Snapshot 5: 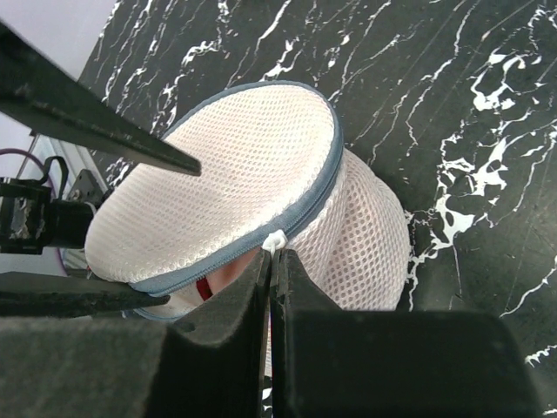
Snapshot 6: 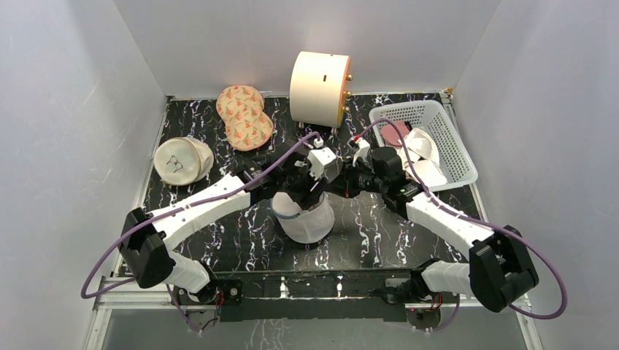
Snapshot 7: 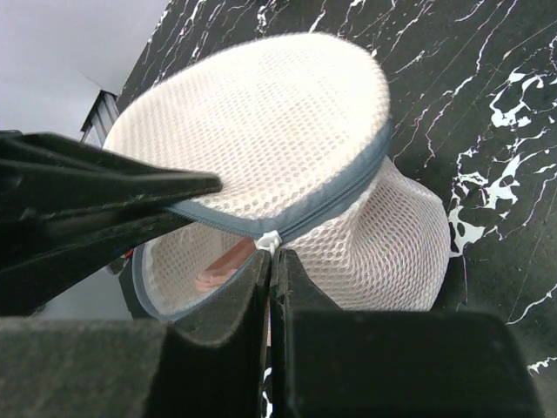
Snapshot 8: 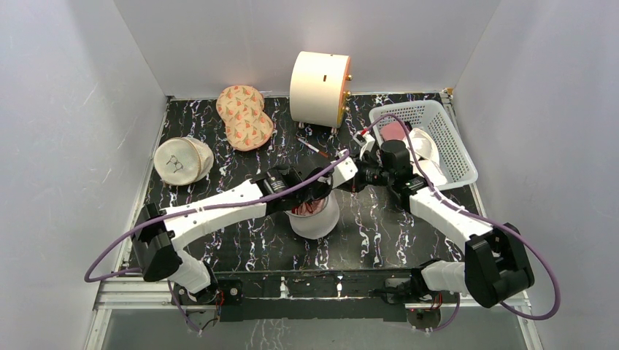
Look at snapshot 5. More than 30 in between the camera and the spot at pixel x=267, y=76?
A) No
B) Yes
A) No
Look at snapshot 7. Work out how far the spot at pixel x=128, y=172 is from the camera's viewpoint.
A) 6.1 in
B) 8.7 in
A) 6.1 in
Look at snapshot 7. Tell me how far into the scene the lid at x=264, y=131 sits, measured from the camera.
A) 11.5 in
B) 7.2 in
B) 7.2 in
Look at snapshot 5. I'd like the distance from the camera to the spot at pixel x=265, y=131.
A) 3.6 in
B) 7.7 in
B) 7.7 in
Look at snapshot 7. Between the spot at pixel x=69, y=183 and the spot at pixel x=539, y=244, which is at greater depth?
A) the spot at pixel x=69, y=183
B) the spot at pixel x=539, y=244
B) the spot at pixel x=539, y=244
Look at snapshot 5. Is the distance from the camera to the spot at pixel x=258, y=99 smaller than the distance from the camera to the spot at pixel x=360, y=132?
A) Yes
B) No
A) Yes
